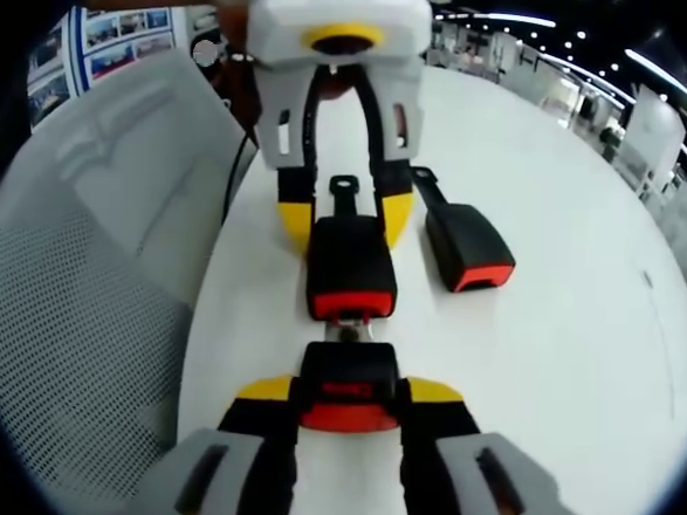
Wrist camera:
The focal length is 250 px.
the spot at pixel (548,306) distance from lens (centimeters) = 15
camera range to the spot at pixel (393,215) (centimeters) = 16
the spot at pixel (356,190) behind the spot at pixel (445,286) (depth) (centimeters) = 6
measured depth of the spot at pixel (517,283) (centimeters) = 16
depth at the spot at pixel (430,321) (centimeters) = 15
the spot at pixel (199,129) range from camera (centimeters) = 21
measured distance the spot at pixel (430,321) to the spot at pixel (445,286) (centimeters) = 3
